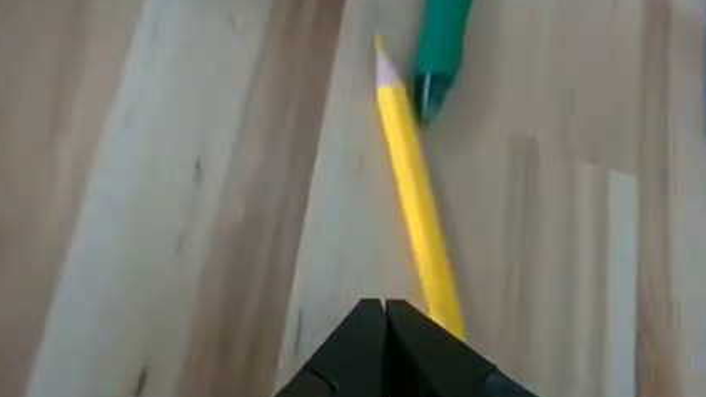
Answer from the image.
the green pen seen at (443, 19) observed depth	13.7 centimeters.
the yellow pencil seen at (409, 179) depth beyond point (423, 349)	4.2 centimeters.
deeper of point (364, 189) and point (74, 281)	Point (364, 189).
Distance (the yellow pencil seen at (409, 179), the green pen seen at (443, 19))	4.3 centimeters.
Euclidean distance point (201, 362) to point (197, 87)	5.8 centimeters.
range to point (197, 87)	11.8 centimeters.
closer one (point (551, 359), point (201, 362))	Point (201, 362).
